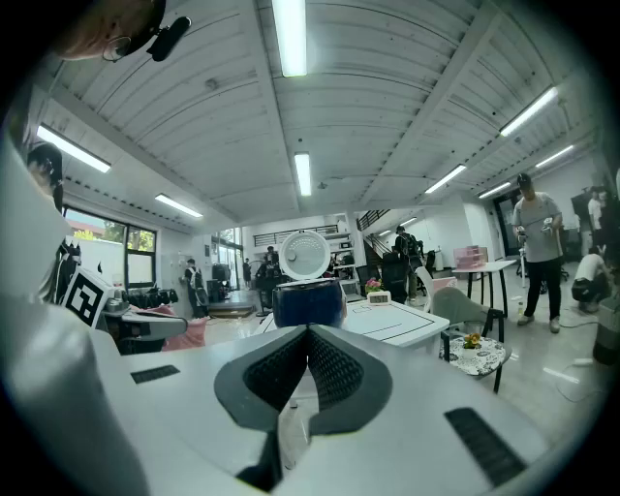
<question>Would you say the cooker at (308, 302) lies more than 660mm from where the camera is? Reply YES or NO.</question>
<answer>NO.</answer>
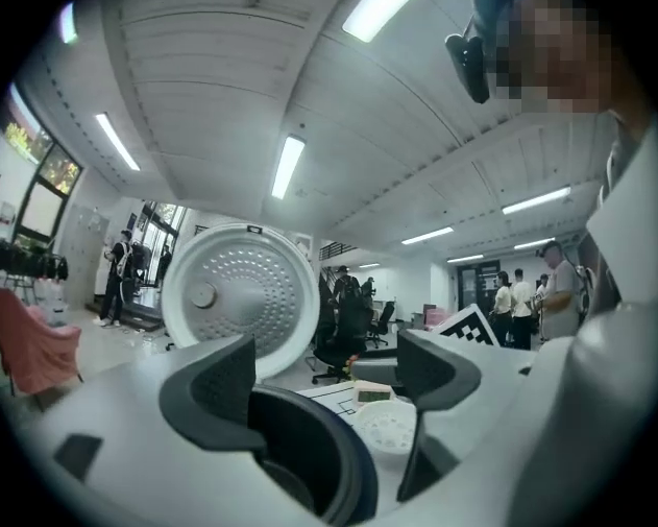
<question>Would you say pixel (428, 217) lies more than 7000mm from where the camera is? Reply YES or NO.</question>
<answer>NO.</answer>
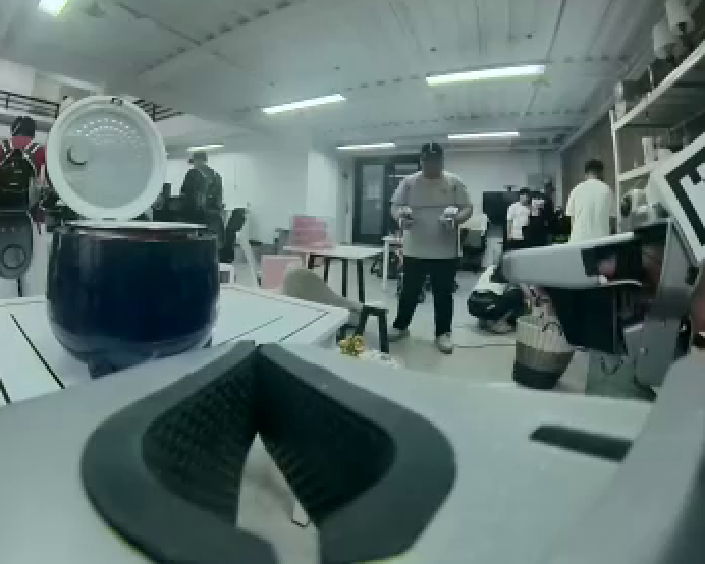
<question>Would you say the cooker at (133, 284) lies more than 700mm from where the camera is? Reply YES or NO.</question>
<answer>NO.</answer>
